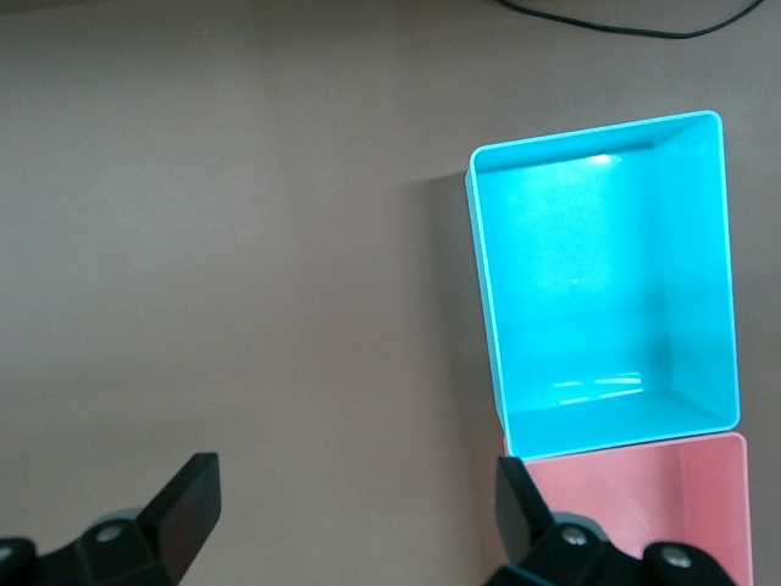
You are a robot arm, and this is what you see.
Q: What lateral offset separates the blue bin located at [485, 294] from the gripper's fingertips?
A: About 11.1 cm to the right, I think.
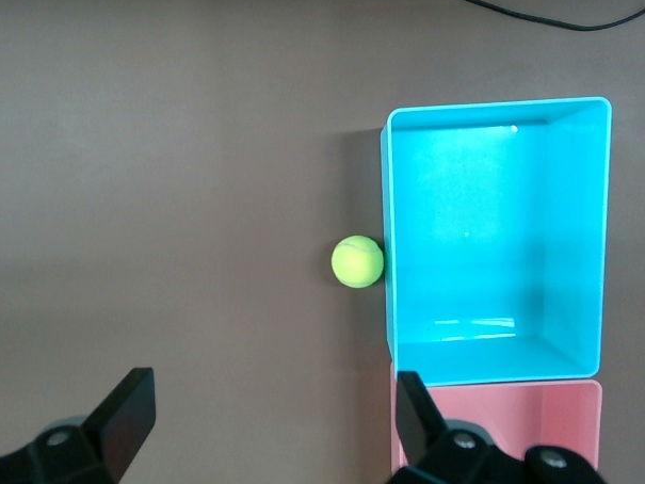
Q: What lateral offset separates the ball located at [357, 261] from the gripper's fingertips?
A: About 7.7 cm to the right, I think.
